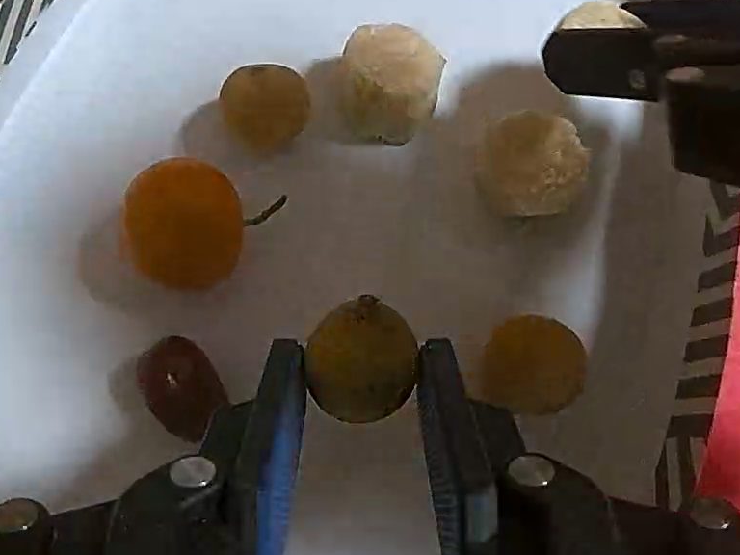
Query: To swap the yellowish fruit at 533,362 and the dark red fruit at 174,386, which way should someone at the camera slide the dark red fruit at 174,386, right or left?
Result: Right
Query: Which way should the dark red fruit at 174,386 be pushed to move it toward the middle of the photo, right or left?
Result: Right
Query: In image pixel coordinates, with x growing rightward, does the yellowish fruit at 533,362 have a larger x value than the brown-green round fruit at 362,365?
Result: Yes
